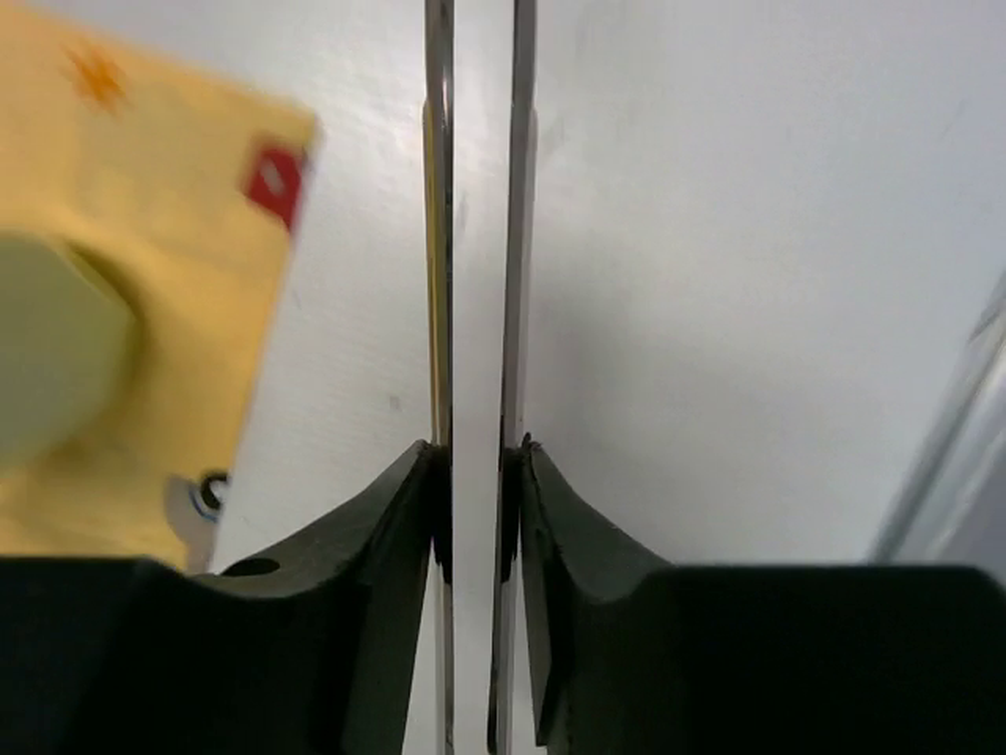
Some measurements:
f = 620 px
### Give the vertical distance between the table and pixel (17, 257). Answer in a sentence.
It's 41 mm up.

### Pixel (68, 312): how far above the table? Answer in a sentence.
It's 35 mm up.

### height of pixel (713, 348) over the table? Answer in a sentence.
It's 0 mm up.

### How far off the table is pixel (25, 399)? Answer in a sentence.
It's 56 mm up.

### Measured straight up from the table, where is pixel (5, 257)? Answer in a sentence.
It's 45 mm up.

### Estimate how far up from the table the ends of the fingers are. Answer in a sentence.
I'd estimate 80 mm.

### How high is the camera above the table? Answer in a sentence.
The camera is at 222 mm.

